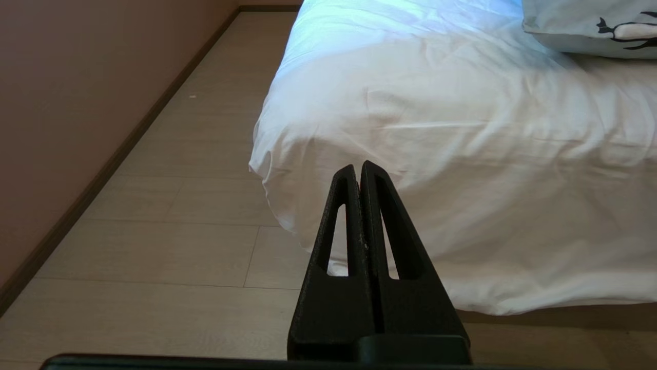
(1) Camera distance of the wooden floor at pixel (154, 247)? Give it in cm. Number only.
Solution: 95.0
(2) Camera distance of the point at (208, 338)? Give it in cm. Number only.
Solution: 76.3
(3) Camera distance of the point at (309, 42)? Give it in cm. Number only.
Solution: 49.4
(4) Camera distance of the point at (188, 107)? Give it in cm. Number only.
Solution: 145.3
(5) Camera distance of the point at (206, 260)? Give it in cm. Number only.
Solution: 91.0
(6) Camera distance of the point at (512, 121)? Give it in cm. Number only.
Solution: 35.7
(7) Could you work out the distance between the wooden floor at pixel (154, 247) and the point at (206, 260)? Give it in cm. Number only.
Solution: 17.1
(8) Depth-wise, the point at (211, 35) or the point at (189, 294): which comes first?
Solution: point at (189, 294)
